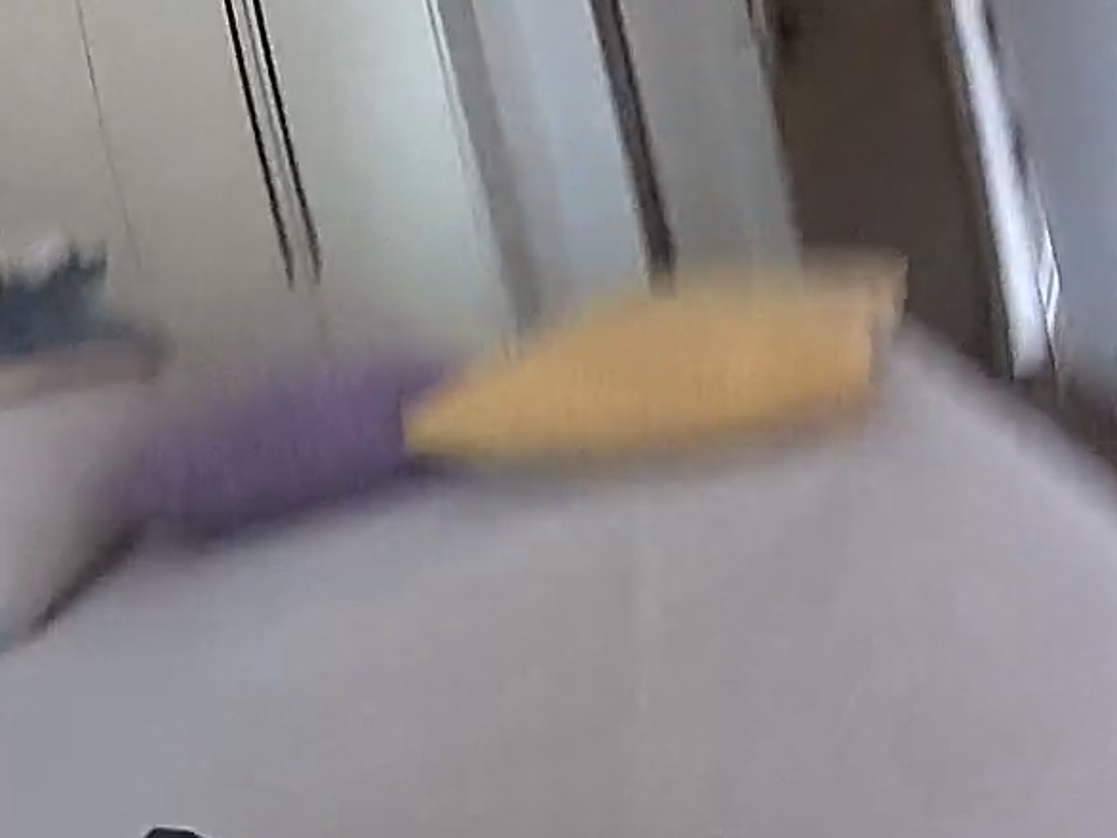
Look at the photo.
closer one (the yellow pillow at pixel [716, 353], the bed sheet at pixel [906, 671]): bed sheet
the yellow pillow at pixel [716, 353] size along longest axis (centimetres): 43.9
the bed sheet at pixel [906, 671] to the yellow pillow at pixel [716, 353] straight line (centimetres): 49.4
